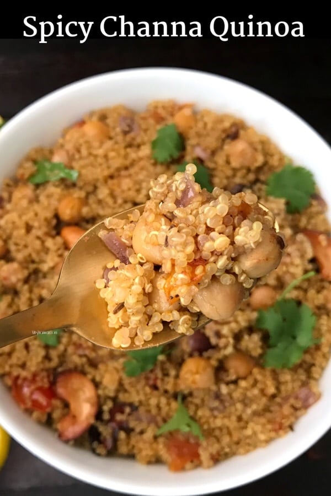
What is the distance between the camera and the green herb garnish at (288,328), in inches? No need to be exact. It's roughly 11 inches from the lens.
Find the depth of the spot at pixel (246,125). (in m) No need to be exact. About 0.30 meters.
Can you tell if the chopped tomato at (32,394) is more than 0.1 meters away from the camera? Yes.
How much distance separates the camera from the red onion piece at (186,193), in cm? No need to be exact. Estimated at 22 centimeters.
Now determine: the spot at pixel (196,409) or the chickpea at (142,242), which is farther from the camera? The spot at pixel (196,409) is the more distant one.
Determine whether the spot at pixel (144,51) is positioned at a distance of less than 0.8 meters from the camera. Yes.
